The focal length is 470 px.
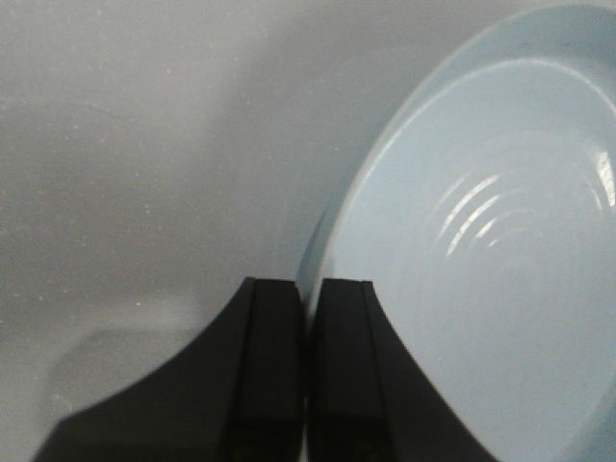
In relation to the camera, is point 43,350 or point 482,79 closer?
point 43,350

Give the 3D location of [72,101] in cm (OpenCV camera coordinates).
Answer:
(-6.2, -2.8, 12.5)

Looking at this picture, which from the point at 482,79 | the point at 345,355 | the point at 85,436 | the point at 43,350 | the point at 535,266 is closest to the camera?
the point at 85,436

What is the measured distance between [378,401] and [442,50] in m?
0.13

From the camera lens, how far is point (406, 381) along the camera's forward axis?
81 millimetres

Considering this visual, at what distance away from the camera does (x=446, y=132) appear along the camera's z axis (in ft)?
0.50

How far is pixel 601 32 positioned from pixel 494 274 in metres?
0.09

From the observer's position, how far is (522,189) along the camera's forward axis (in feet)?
0.55

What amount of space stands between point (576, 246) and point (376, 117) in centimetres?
9.3

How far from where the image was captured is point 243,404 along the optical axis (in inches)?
2.88

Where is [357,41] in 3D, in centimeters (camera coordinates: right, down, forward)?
(1.6, -5.4, 15.2)

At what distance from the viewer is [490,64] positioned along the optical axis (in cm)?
15.2

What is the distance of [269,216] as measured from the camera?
149 mm

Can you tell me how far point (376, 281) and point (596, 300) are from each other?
10.3cm

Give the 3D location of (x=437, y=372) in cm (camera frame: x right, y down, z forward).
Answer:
(4.4, 5.6, 16.3)

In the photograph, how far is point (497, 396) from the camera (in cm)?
17.5

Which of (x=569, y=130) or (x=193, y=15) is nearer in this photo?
(x=193, y=15)

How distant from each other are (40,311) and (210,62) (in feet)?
0.27

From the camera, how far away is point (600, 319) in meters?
0.19

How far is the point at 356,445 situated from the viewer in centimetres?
7.2

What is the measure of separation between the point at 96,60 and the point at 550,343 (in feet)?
0.60

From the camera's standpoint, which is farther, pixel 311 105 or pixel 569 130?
pixel 569 130

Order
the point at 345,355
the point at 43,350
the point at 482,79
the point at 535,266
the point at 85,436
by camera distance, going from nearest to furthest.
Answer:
1. the point at 85,436
2. the point at 345,355
3. the point at 43,350
4. the point at 482,79
5. the point at 535,266
